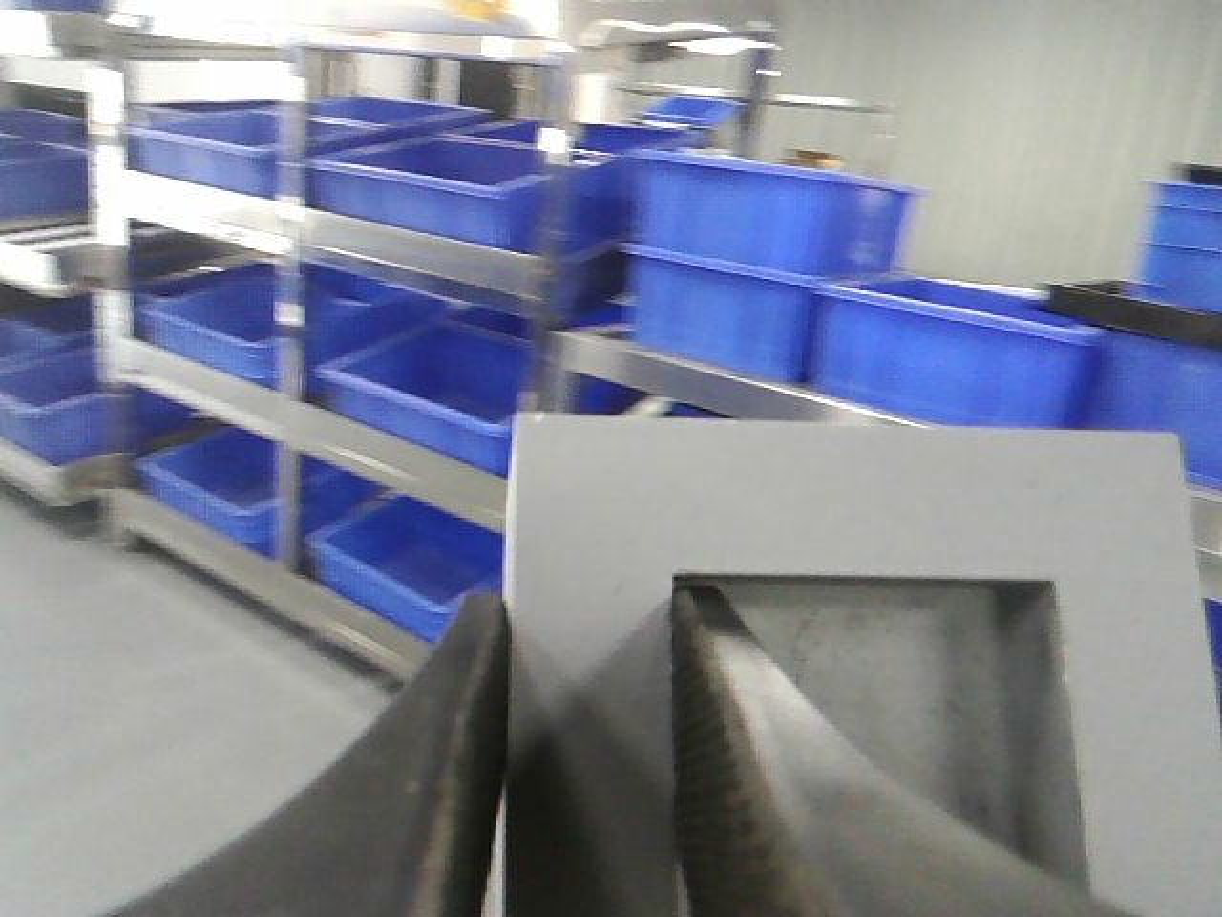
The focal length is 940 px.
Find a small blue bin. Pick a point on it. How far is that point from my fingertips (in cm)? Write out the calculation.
Where the fingertips would meet: at (593, 654), depth ≈ 12.0 cm
Small blue bin: at (940, 352), depth ≈ 127.6 cm
Forward = object depth - fingertip depth = 127.6 - 12.0 = 115.6 cm
Right of the fingertips ≈ 47.0 cm
Down from the fingertips ≈ -11.9 cm
Total distance = √(forward² + right² + down²) = √(115.6² + 47.0² + (-11.9)²) = 125.4 cm
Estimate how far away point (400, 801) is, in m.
0.072
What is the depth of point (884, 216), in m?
1.602
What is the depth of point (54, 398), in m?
2.765
